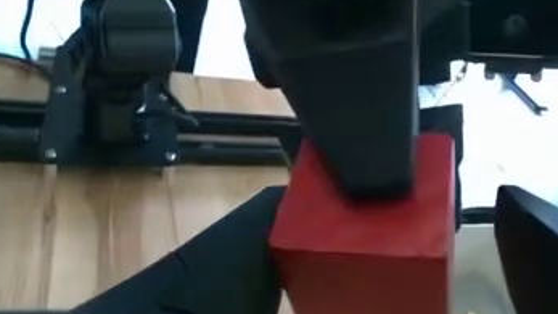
How far are the pincers' tips from the red block @ [364, 240]? I need it in m. 0.020 meters
